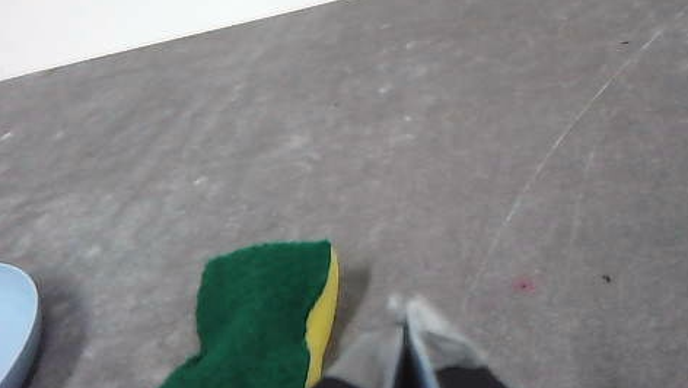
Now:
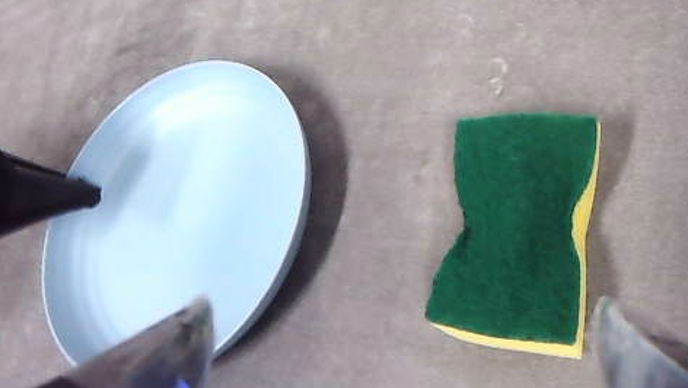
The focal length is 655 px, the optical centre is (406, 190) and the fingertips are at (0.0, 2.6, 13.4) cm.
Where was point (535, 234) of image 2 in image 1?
[267, 330]
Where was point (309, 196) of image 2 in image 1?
[30, 365]
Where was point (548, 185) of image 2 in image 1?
[284, 291]
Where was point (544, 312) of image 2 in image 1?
out of view
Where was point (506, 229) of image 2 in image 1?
[238, 327]
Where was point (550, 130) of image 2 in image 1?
[290, 251]
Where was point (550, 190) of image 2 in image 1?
[285, 295]
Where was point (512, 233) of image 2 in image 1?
[243, 328]
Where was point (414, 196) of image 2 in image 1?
[154, 360]
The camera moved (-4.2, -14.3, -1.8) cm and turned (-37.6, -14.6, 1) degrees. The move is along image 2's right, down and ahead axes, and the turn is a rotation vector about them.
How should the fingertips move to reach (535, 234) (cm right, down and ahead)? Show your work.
Match in image 1: (267, 330)
Lens distortion: small
With the camera's turn undone = (267, 330) rotated by (37.6, 14.6, -1) degrees = (436, -123)
Disparity in y = -123 − 234 = -357 px
Pixels from centre = -123 − 190 = -313 px
Depth = (focal length × move down − pixels from centre × move ahead) / disparity = (655 × (-14.3) − (-313) × (-1.8)) / (-357) = (-9366.5 − 563.4) / (-357) = -9929.9 / (-357) = 27.8 cm
Right of the camera = (x − centre x) × depth / focal length = (535 − 406) × 27.8 / 655 = 5.5 cm
Down from the camera = (y − centre y) × depth / focal length = (234 − 190) × 27.8 / 655 = 1.9 cm
Offset = (right, down, depth) − fingertips = (5.5, 1.9, 27.8) − (0.0, 2.6, 13.4) = (5.5, -0.7, 14.4) cm
Between the fingers? no
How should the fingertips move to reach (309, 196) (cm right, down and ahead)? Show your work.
Match in image 1: (30, 365)
Lens distortion: small
With the camera's turn undone = (30, 365) rotated by (37.6, 14.6, -1) degrees = (220, -76)
Disparity in y = -76 − 196 = -272 px
Pixels from centre = -76 − 190 = -266 px
Depth = (focal length × move down − pixels from centre × move ahead) / disparity = (655 × (-14.3) − (-266) × (-1.8)) / (-272) = (-9366.5 − 478.8) / (-272) = -9845.3 / (-272) = 36.2 cm
Right of the camera = (x − centre x) × depth / focal length = (309 − 406) × 36.2 / 655 = -5.4 cm
Down from the camera = (y − centre y) × depth / focal length = (196 − 190) × 36.2 / 655 = 0.3 cm
Offset = (right, down, depth) − fingertips = (-5.4, 0.3, 36.2) − (0.0, 2.6, 13.4) = (-5.4, -2.3, 22.8) cm
Between the fingers? no
